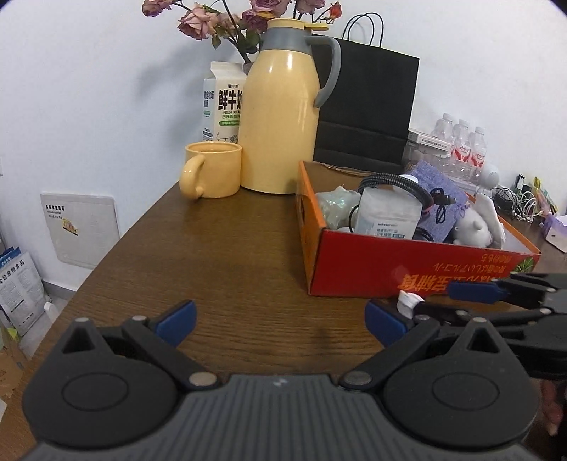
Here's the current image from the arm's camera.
[request] Please tell me the depth of the spot at (346, 219) as seen from the camera. (Unit: mm)
[reply] 312
[request] How much further away from here is the spot at (108, 98) than the spot at (309, 64)? (Unit: mm)
[reply] 217
[request] Which of the spot at (353, 288) and the spot at (302, 50) is at the greater distance from the camera?
[reply] spot at (302, 50)
